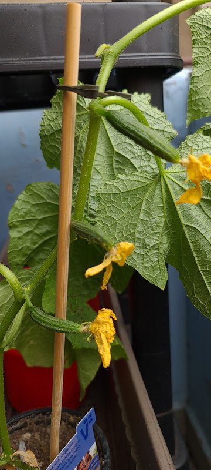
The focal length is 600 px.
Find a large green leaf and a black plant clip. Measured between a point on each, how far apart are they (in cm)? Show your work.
Large green leaf: pixel (107, 144), depth: about 52.4 cm
Black plant clip: pixel (91, 91), depth: about 37.8 cm
Gap across the image: about 1.5 cm
Depth gap = 52.4 - 37.8 = 14.6 cm
Straight-line distance = sqrt(gap across the image^2 + depth gap^2) = sqrt(1.5^2 + 14.6^2) = 14.7 cm
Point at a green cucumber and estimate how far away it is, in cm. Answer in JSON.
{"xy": [139, 133], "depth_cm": 36.7}
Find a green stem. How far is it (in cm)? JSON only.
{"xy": [87, 165], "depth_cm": 40.6}
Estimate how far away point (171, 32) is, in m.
0.535
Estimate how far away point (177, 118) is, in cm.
89.1
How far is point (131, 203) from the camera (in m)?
0.474
